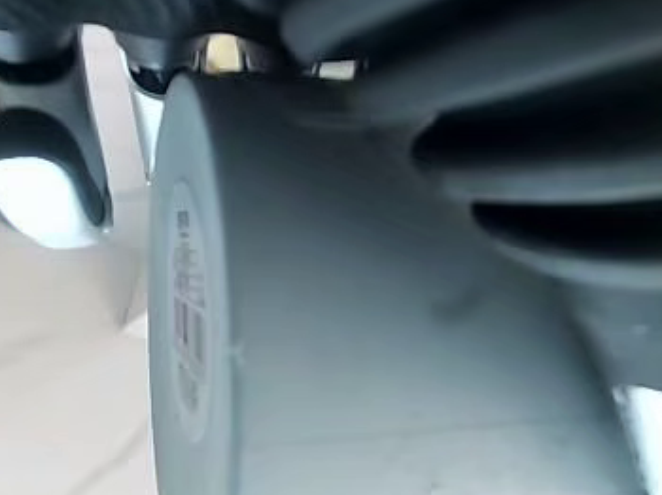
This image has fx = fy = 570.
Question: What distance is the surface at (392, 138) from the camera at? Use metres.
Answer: It's roughly 0.082 m from the lens.

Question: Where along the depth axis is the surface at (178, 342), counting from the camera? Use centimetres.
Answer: I'd say 9.7 cm.

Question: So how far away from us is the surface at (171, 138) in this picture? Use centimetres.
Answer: Looks like 9.8 cm.

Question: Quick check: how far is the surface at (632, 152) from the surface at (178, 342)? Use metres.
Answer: Around 0.074 m.

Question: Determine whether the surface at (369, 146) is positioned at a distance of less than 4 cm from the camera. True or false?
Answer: false

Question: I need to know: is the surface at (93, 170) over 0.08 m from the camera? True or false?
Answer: true

